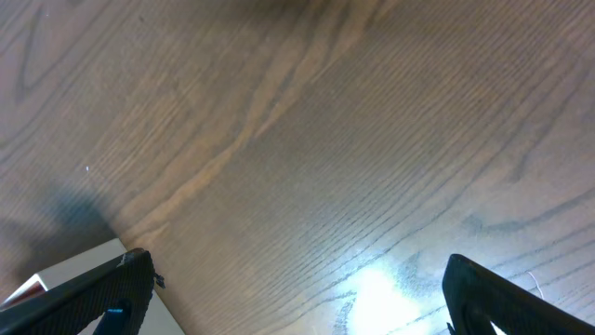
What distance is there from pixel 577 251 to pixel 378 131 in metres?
0.188

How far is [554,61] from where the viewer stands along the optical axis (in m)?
0.233

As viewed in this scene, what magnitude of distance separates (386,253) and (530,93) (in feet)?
0.588

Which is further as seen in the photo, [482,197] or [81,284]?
[482,197]

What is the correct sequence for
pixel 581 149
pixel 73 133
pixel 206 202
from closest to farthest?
pixel 581 149 → pixel 206 202 → pixel 73 133

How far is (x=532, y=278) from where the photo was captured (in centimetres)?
25.5

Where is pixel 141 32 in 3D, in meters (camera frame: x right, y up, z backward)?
(-0.162, 0.142, -0.316)

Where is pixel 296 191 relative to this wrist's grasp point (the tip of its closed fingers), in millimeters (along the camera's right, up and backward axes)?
(2, 10, -202)

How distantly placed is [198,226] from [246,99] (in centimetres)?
14.7

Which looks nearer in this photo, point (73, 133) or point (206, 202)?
point (206, 202)

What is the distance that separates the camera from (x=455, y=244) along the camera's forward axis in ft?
0.876

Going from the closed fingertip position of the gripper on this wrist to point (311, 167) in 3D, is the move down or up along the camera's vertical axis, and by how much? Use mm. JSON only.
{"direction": "up", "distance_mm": 34}

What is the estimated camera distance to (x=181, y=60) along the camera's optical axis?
0.309m

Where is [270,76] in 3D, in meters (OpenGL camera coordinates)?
(-0.024, 0.086, -0.289)

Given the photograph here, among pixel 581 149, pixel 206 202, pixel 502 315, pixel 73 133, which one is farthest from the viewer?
pixel 73 133

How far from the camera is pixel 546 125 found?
239 mm

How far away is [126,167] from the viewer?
341 millimetres

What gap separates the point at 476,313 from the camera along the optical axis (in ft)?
0.260

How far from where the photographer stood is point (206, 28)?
0.298 metres

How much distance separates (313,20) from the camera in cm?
27.3

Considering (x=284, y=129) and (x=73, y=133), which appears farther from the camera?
(x=73, y=133)

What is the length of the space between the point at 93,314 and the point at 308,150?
9.11 inches

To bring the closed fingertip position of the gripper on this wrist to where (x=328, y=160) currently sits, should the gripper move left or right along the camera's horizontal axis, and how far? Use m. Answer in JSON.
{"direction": "right", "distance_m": 0.032}

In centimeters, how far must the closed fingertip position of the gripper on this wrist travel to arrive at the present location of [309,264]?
21.8

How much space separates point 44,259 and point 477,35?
1.797ft

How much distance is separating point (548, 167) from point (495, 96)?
0.071 meters

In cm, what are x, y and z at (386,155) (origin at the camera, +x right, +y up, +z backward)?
(8.3, 0.9, -27.2)
